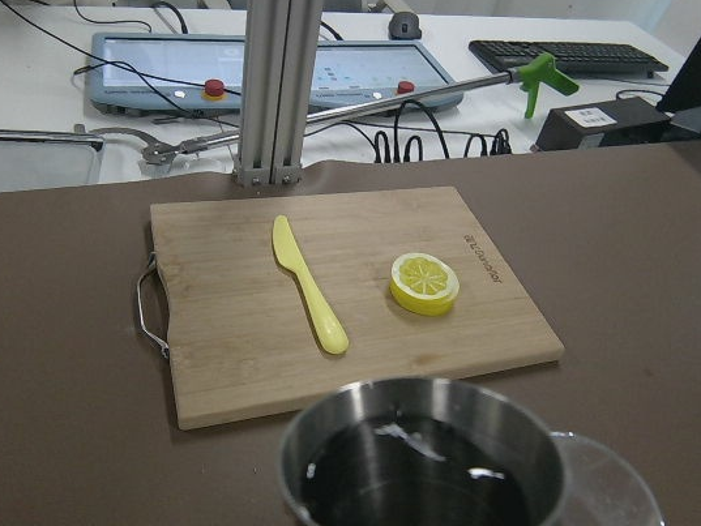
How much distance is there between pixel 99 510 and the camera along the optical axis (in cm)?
38.6

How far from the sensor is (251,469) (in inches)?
16.60

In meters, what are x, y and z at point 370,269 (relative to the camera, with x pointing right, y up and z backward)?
(0.018, -0.006, -0.562)

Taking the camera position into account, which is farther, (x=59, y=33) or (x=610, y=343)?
(x=59, y=33)

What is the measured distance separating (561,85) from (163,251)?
0.81 m

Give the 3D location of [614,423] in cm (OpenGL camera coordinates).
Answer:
(21.9, -13.3, -50.2)

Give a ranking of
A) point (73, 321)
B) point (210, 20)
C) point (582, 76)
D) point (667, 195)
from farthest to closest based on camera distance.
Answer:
point (582, 76), point (210, 20), point (667, 195), point (73, 321)

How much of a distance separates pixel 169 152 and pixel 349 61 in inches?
16.34

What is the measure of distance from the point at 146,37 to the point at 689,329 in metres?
0.90

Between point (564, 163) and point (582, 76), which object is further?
point (582, 76)

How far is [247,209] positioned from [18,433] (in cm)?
27.6

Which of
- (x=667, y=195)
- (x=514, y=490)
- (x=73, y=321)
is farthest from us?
(x=667, y=195)

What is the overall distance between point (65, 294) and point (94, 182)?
0.862ft

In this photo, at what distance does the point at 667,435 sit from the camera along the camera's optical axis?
0.50 metres

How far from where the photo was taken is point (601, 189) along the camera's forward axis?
2.506ft

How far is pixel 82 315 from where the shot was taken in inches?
19.35

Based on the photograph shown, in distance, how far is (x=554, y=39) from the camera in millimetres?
1405

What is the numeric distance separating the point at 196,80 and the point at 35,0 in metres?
0.42

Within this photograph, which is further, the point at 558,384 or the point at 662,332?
the point at 662,332

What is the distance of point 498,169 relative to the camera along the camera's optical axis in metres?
0.76

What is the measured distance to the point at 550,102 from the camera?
1.14 m

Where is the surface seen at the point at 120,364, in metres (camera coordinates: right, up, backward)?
(-0.175, -0.077, -0.465)

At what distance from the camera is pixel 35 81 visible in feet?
3.00
